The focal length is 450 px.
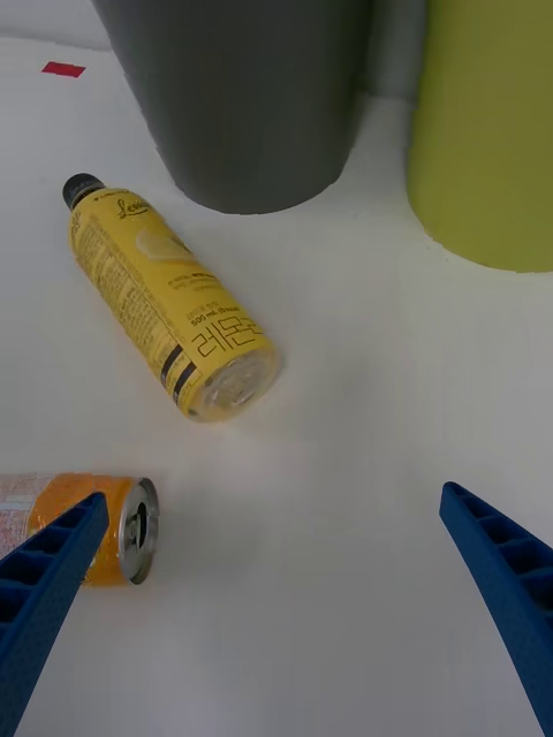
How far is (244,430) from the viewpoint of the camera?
10.75 inches

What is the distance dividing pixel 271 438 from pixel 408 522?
8.9cm

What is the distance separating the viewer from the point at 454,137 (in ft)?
0.85

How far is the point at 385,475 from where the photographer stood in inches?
10.06

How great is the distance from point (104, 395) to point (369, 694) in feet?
0.72

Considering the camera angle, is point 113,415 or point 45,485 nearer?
point 45,485

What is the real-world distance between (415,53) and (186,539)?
403 mm

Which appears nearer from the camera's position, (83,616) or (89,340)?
(83,616)

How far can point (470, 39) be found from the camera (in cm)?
21.3

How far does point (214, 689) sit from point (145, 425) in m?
0.14

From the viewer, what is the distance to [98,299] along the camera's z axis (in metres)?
0.32

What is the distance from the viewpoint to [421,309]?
0.30 meters

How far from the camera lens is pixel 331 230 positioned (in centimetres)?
34.0

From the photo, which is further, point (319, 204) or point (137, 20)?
point (319, 204)

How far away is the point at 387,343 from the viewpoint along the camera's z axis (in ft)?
0.96

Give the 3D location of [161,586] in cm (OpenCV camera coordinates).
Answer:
(-6.0, 11.5, 23.7)

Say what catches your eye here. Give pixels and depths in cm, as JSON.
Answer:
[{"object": "bottle", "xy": [161, 295], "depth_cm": 24.3}]

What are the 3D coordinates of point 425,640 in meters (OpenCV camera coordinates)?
(0.074, 0.133, 0.218)
